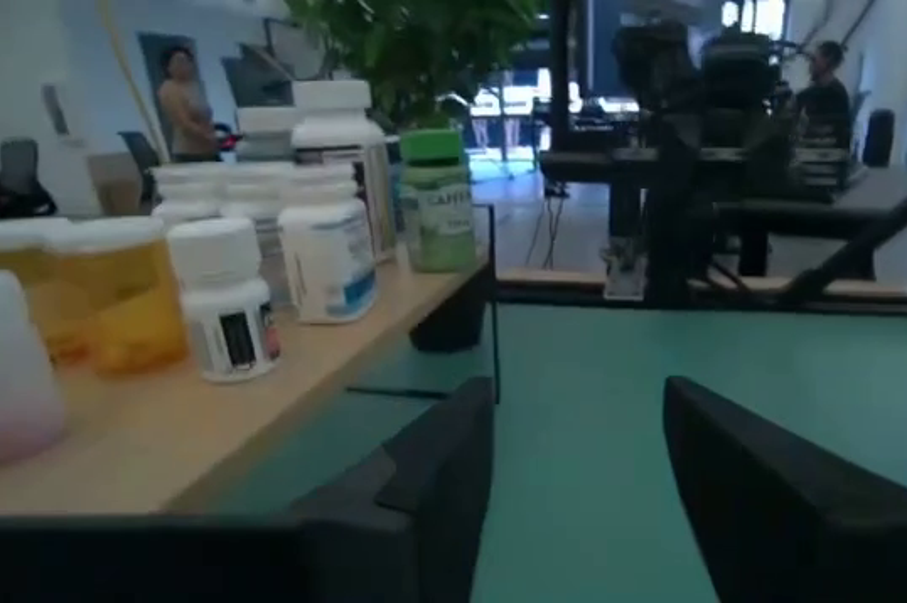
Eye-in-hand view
If the gripper closed right now aiming at the pink bottle seen at <26, 405>, on which side of the pink bottle seen at <26, 405>, from the camera's view, would the gripper close, left or right?
right
In pixel coordinates with the origin at the top-left and y increasing downward, which has the larger y value: the pink bottle seen at <26, 405> or the white cap seen at <213, 245>?
the pink bottle
Seen through the back of a slide of this image, which side holds the pink bottle seen at <26, 405>, left or right?
right
Rotating the picture 90 degrees counterclockwise, which would sit farther left, the pink bottle seen at <26, 405> or the white cap seen at <213, 245>?
the white cap
To tow the white cap seen at <213, 245> closer to the centre of the photo, which side of it should the rope be tied to, left or right?
right
